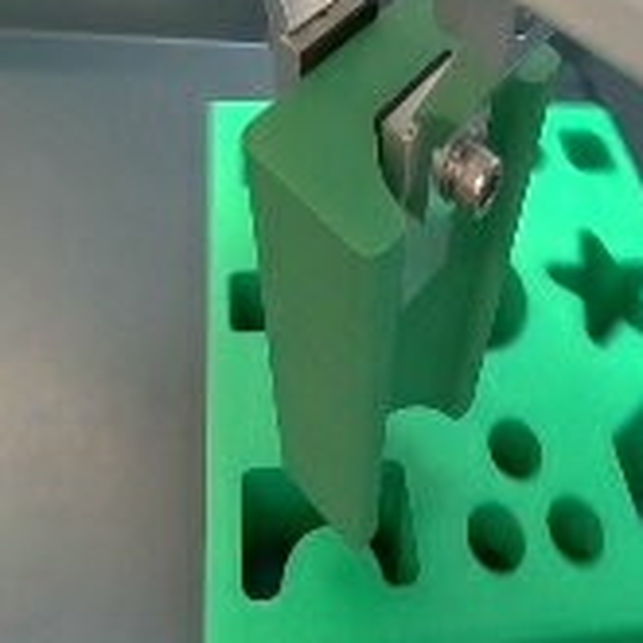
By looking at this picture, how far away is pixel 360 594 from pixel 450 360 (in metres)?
0.069

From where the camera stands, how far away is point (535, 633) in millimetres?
200

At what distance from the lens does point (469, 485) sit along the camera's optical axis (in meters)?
0.226

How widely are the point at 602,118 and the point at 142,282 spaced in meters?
0.270

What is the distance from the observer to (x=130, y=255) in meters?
0.340

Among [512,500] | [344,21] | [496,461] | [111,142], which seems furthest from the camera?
[111,142]

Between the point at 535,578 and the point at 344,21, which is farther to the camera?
the point at 535,578

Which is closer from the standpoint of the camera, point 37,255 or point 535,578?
point 535,578

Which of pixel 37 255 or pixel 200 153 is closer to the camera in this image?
pixel 37 255

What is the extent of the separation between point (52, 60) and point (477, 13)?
1.307 feet

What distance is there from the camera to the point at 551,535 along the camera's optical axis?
0.237m

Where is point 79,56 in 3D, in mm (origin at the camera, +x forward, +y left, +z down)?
(431, 168, -138)

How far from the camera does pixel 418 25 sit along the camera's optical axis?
13.3cm

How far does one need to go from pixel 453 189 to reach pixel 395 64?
0.087ft

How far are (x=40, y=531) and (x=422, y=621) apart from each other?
16.4 cm

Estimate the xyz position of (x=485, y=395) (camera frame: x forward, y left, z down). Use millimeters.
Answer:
(247, -67, 23)

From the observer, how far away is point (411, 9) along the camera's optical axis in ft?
0.443

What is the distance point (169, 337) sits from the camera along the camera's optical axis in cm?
31.4

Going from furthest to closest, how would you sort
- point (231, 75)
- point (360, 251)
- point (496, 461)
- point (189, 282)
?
point (231, 75), point (189, 282), point (496, 461), point (360, 251)

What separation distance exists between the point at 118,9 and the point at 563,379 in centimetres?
35.6

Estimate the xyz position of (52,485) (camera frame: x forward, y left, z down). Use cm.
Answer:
(26.8, 11.9, 5.5)

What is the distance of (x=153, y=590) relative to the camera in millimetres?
248

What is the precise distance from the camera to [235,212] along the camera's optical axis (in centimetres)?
29.1
